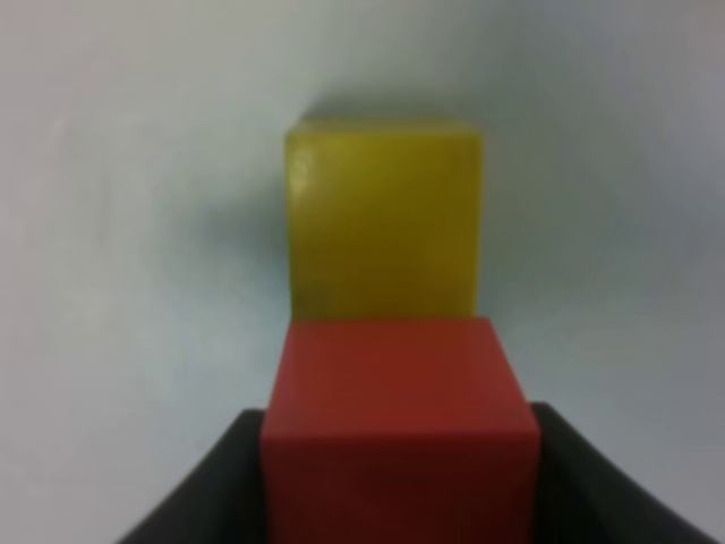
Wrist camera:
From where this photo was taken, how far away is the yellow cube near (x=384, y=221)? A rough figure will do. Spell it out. six inches
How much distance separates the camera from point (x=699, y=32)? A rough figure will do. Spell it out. seven inches
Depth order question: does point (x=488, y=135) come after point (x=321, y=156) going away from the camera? yes
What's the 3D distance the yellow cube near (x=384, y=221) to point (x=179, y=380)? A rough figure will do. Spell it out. three inches
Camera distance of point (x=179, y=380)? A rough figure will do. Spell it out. eight inches
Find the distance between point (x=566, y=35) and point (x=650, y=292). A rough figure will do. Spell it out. three inches
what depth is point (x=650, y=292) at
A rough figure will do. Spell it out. seven inches
